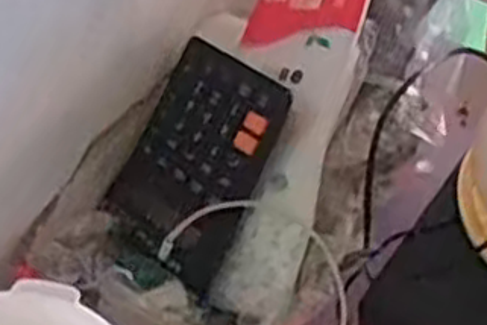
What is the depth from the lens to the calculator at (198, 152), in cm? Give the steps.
Edges: (252, 67), (148, 257)
Actual span parallel to the image plane ≈ 16.3 cm
Span in the image = √((252 - 148)² + (257 - 67)²) = 217 px
Focal length ≈ 980 px
Depth = focal length × actual span / span in the image = 980 × 16.3 / 217 = 73.6 cm
